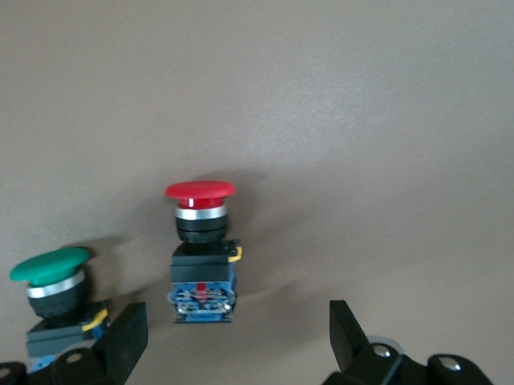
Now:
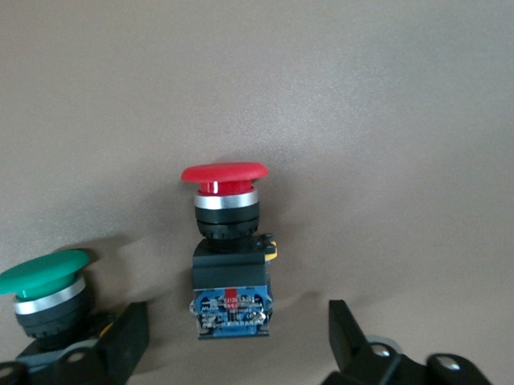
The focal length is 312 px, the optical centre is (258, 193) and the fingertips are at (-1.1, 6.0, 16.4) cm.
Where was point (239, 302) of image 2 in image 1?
[207, 294]
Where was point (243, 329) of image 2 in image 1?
[210, 316]
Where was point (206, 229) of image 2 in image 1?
[183, 235]
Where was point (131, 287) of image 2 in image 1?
[123, 279]
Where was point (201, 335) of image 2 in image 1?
[177, 320]
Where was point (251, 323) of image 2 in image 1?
[217, 312]
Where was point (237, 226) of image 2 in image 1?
[207, 234]
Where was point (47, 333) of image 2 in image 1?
[53, 314]
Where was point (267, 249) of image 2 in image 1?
[231, 253]
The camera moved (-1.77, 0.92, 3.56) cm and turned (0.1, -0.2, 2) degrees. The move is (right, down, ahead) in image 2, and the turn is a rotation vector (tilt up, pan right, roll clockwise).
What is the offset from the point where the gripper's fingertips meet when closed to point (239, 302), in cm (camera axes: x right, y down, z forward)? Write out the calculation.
Match in image 1: (207, 294)
Lens distortion: small
Corrected for the turn = (207, 294) rotated by (-0.1, 0.2, -2) degrees = (212, 296)
Shift in x = 212 - 239 = -27 px
Pixels from centre = 212 - 258 = -46 px
Depth = (focal length * move right - pixels from centre * move ahead) / shift = (312 * (-1.77) - (-46) * 3.56) / (-27) = (-552.24 - (-163.76)) / (-27) = -388.48 / (-27) = 14.4 cm
Right of the camera = (x - centre x) * depth / focal length = (239 - 258) * 14.4 / 312 = -0.9 cm
Down from the camera = (y - centre y) * depth / focal length = (302 - 193) * 14.4 / 312 = 5.0 cm
Offset = (right, down, depth) - fingertips = (-0.9, 5.0, 14.4) - (-1.1, 6.0, 16.4) = (0.2, -1.0, -2.0) cm
Would the fingertips close on that exact spot? maybe
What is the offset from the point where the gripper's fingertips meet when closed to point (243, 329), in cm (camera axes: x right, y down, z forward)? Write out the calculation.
Match in image 1: (210, 316)
Lens distortion: small
Corrected for the turn = (210, 316) rotated by (-0.1, 0.2, -2) degrees = (215, 318)
Shift in x = 215 - 243 = -28 px
Pixels from centre = 215 - 258 = -43 px
Depth = (focal length * move right - pixels from centre * move ahead) / shift = (312 * (-1.77) - (-43) * 3.56) / (-28) = (-552.24 - (-153.08)) / (-28) = -399.16 / (-28) = 14.3 cm
Right of the camera = (x - centre x) * depth / focal length = (243 - 258) * 14.3 / 312 = -0.7 cm
Down from the camera = (y - centre y) * depth / focal length = (329 - 193) * 14.3 / 312 = 6.2 cm
Offset = (right, down, depth) - fingertips = (-0.7, 6.2, 14.3) - (-1.1, 6.0, 16.4) = (0.4, 0.2, -2.1) cm
Would the fingertips close on that exact spot? yes
